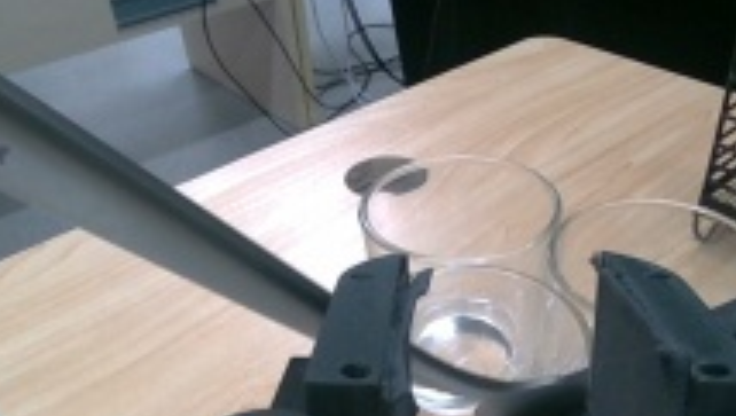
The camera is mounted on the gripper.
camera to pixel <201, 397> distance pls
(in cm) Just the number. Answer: 31.7
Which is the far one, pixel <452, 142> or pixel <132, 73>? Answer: pixel <132, 73>
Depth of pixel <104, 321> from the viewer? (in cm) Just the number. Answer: 36.4
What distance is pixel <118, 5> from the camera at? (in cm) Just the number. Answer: 146.3
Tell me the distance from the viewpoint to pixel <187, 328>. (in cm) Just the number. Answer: 35.5
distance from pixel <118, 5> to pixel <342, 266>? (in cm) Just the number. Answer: 123.3
